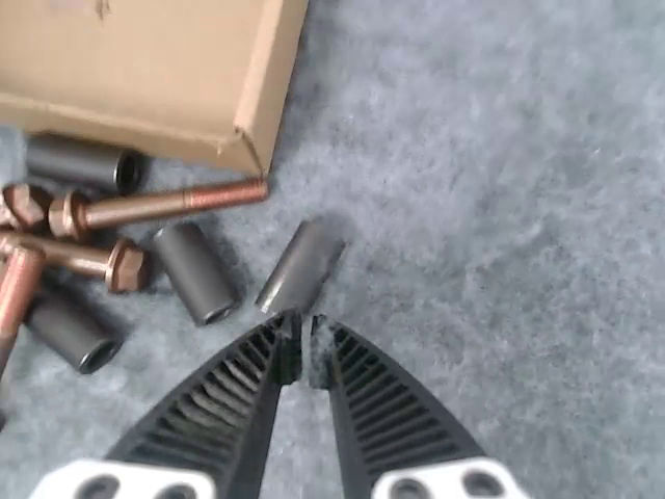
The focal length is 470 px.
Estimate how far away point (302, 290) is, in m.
0.156
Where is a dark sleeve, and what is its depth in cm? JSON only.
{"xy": [302, 266], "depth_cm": 15.8}
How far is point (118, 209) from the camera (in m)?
0.167
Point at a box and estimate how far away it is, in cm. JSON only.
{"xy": [272, 73], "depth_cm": 15.1}
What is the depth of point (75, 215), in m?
0.163
